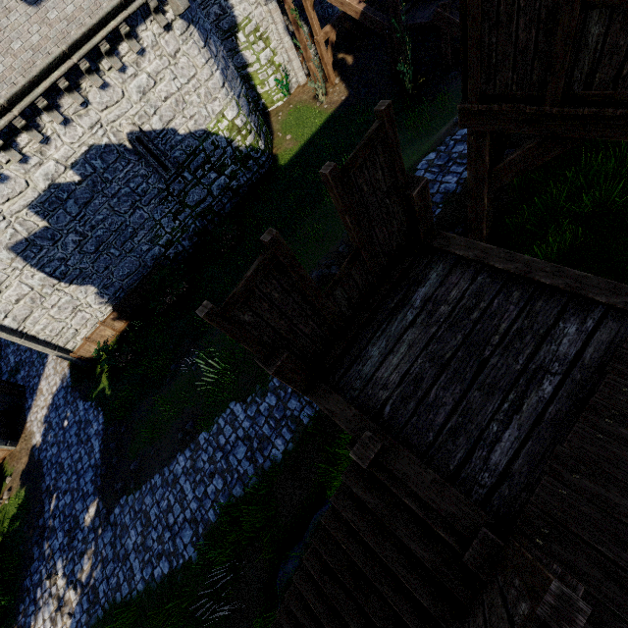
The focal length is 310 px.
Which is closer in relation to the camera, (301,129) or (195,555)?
(195,555)

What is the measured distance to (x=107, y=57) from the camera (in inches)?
455

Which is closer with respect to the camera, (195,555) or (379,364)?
(379,364)

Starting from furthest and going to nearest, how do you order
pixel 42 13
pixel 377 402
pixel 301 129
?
1. pixel 301 129
2. pixel 42 13
3. pixel 377 402

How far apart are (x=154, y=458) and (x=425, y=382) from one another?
35.0 feet

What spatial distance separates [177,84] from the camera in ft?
44.2

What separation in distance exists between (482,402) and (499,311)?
1239 millimetres

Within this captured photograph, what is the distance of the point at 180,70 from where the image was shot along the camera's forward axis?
13.3 meters

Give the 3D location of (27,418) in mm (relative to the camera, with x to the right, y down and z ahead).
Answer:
(-14426, 5270, 15836)

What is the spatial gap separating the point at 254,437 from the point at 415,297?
649cm

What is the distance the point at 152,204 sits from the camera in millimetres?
14812

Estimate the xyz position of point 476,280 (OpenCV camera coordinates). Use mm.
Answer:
(2299, -479, 4445)

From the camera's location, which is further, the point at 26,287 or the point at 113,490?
the point at 26,287

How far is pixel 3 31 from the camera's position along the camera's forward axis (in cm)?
952

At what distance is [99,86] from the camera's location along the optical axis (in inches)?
461

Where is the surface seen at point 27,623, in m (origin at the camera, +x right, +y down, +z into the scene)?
(-9.42, 10.20, 10.34)

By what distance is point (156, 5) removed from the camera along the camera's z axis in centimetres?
1169

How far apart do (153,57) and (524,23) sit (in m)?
14.5

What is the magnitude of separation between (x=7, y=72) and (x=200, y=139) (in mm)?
6690

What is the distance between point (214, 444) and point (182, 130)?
13.6 m

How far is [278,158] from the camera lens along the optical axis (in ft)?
59.5

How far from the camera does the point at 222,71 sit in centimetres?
1477

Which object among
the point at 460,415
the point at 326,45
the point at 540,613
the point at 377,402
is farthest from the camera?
the point at 326,45
